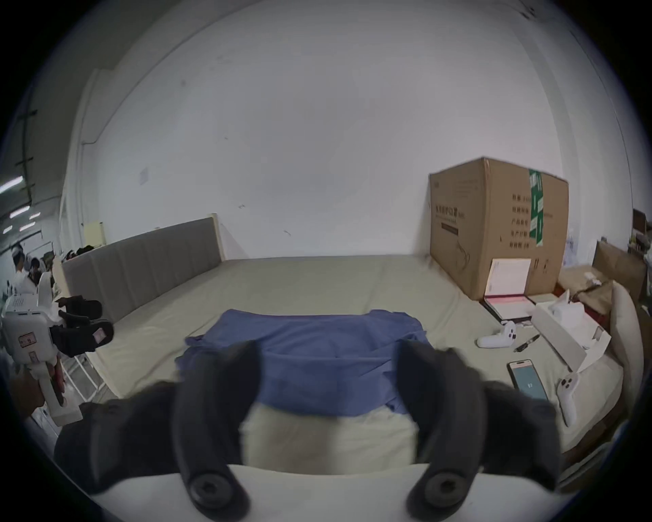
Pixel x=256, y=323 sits 55.7 centimeters from the camera.
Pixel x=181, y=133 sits 113.9 centimeters from the camera.
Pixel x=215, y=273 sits 109.3 centimeters from the camera.
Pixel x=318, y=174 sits 111.2 centimeters from the camera.
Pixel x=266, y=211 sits 124.5 centimeters from the camera.
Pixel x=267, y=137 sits 107.7 centimeters from the camera.
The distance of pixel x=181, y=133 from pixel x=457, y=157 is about 216.6 centimeters.
